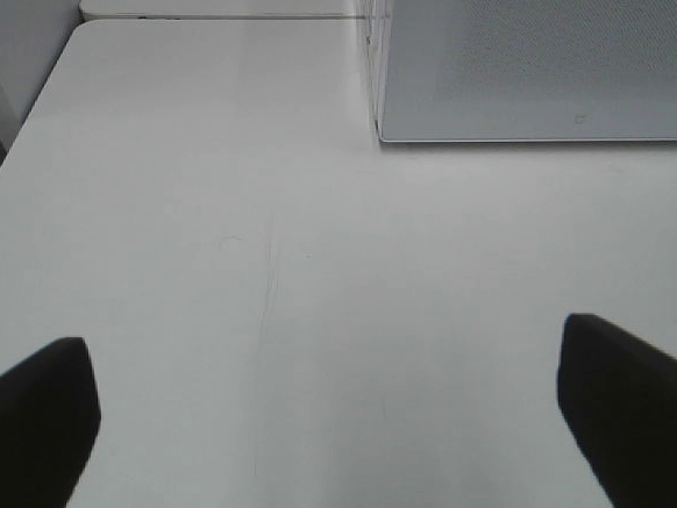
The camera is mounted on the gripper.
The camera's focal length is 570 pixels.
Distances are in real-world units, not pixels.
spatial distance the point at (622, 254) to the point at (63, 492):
17.9 inches
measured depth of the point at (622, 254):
18.3 inches
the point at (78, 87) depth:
23.5 inches
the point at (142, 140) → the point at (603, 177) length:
16.9 inches
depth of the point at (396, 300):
17.2 inches
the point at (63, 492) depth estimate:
4.3 inches
